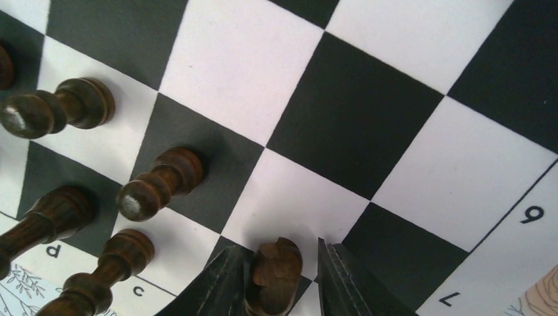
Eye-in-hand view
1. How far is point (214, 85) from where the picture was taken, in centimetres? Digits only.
8.4
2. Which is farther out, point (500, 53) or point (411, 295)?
point (411, 295)
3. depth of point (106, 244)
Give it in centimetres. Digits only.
10.0
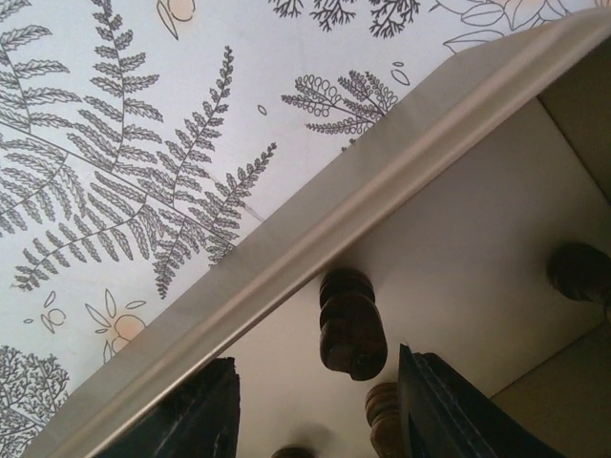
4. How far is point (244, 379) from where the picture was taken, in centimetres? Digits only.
14.2
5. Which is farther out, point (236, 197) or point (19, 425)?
point (19, 425)
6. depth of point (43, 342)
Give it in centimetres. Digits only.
14.1
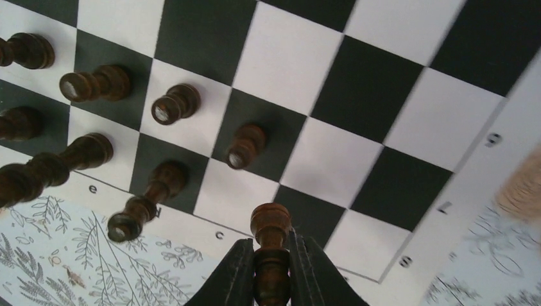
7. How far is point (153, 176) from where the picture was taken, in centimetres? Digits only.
13.4
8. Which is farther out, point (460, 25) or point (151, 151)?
point (151, 151)
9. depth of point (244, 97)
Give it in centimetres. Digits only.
12.6
